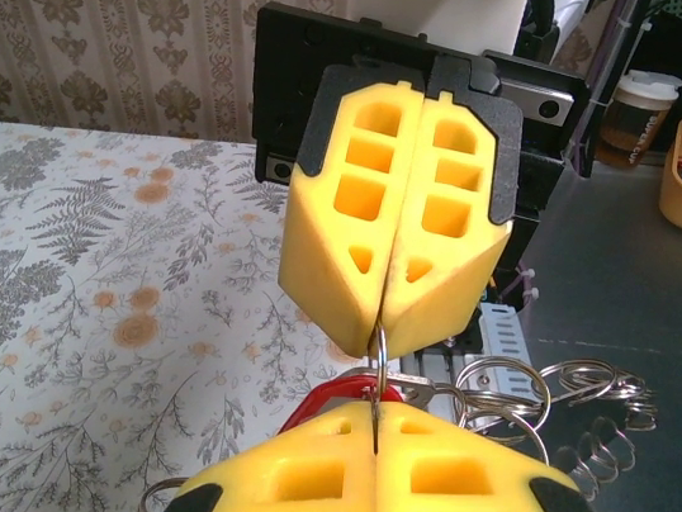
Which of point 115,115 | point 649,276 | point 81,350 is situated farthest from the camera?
point 115,115

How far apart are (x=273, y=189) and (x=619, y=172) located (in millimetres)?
536

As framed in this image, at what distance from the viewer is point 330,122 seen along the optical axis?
115 mm

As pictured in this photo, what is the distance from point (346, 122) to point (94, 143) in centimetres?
69.7

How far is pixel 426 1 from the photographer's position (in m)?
0.14

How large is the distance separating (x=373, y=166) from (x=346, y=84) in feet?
0.08

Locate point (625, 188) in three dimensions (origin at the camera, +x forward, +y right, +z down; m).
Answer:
(0.717, 0.429, -0.102)

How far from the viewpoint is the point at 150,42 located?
0.70 metres

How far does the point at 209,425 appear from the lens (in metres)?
0.42

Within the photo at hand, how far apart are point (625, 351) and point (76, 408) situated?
52.5cm

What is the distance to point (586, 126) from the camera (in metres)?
0.72

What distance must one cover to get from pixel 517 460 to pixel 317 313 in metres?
0.05

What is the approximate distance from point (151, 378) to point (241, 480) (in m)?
0.42

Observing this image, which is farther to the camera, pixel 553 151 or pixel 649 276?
pixel 649 276

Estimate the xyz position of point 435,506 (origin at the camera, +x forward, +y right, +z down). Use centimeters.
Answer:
(5.9, 1.1, 3.0)

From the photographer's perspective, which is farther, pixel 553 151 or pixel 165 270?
pixel 165 270

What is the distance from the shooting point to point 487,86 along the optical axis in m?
0.13

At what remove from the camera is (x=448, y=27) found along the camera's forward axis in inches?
5.78

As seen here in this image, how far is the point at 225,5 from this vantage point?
659 mm

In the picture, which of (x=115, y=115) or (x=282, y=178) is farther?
(x=115, y=115)

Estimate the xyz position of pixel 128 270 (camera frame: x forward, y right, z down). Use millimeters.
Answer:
(538, -227, 15)

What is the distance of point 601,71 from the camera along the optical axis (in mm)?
674

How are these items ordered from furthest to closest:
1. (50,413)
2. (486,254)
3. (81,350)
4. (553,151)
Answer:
1. (81,350)
2. (50,413)
3. (553,151)
4. (486,254)
